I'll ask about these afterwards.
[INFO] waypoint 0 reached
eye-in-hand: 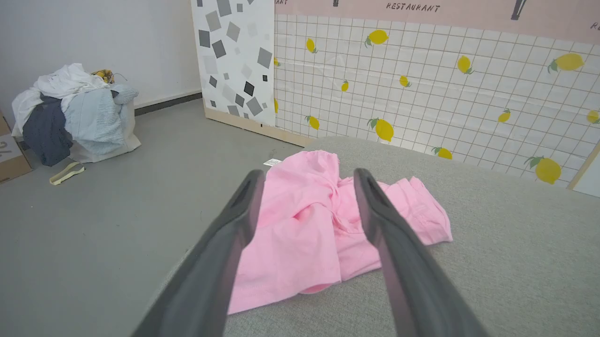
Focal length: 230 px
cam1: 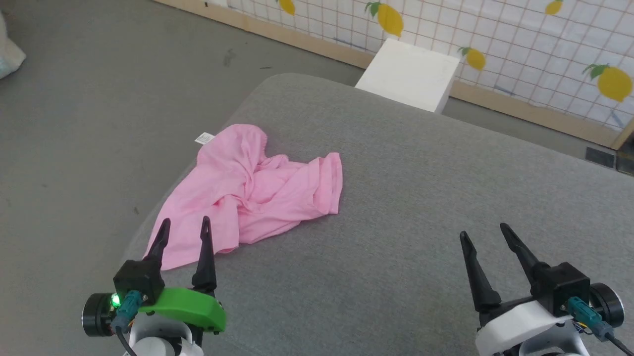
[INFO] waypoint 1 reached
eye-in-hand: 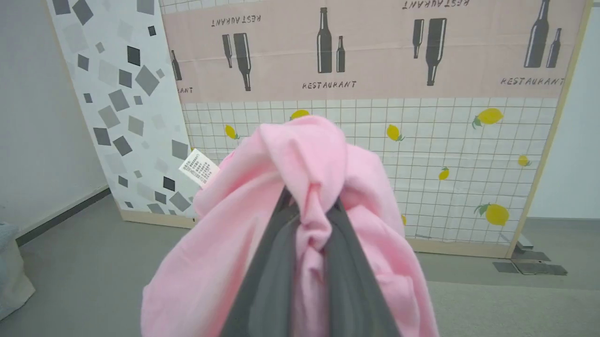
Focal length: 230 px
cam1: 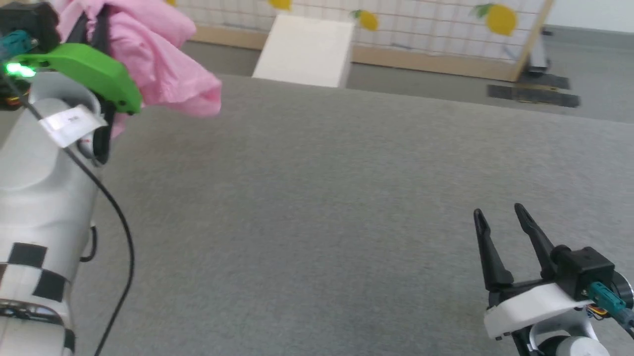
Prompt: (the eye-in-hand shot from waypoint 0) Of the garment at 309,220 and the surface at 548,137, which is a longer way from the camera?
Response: surface at 548,137

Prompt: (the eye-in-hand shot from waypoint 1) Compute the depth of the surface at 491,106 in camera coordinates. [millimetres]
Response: 637

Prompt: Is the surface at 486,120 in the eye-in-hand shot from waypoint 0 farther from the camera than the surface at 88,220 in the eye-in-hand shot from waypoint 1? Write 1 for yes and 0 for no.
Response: 0

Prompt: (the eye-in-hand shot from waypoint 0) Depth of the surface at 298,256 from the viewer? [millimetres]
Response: 224

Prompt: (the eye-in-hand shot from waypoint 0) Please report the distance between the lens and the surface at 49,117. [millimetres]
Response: 814

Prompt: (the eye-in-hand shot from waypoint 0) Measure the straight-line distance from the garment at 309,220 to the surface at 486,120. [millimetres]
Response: 835

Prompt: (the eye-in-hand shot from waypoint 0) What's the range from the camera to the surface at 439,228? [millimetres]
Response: 262

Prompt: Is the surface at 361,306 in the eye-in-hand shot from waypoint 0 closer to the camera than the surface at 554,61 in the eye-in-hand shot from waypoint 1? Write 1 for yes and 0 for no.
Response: 1

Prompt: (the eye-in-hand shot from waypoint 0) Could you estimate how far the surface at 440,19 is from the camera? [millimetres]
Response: 701

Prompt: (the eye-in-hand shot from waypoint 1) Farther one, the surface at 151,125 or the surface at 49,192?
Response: surface at 49,192

